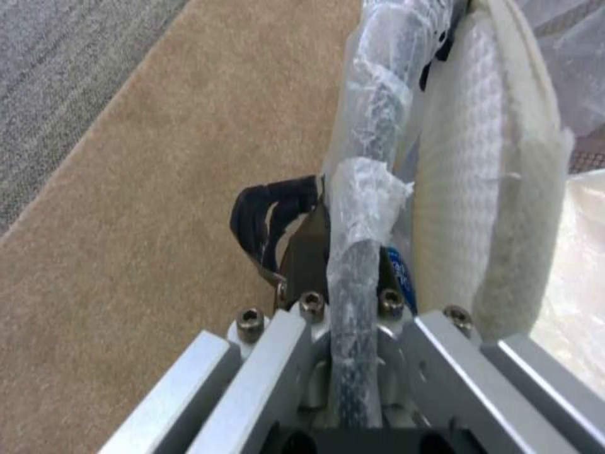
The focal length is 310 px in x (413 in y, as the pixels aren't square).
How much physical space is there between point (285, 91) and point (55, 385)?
52.1 cm

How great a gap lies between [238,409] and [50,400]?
0.446 m

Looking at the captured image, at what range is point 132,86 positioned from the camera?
55.1 cm

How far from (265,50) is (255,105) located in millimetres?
122

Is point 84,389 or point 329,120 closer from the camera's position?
point 84,389

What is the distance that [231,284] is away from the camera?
482 mm

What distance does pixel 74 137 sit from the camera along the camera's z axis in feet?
1.626

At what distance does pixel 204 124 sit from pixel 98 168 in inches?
7.01

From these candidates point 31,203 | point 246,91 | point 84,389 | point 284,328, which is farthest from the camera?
point 246,91

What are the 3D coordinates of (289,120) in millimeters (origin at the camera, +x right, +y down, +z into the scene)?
(-23, -164, 619)

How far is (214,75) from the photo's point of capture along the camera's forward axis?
1.981 feet

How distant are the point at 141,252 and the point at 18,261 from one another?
0.151m

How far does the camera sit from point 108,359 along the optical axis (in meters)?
0.404

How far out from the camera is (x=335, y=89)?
0.684 meters

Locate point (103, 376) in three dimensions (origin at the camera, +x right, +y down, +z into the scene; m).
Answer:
(-0.257, 0.144, 0.397)

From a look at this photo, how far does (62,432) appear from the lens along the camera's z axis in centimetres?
36.8

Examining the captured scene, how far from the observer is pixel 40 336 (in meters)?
0.392

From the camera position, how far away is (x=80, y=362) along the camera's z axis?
395 mm

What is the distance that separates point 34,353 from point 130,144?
0.261m

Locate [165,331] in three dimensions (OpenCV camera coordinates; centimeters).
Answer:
(-19.2, 10.9, 43.5)

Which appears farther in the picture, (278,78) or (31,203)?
(278,78)

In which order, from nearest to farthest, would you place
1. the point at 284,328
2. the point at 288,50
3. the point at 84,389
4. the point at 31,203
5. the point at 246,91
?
the point at 284,328 < the point at 84,389 < the point at 31,203 < the point at 246,91 < the point at 288,50

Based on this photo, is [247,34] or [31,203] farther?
[247,34]
